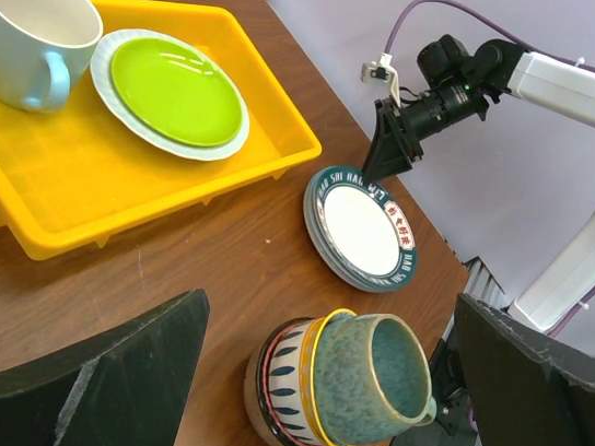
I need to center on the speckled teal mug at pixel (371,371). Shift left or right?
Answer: right
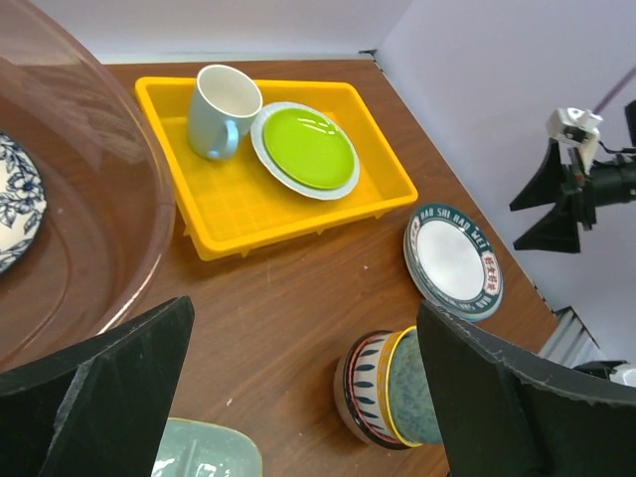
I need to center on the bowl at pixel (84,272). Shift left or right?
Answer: left
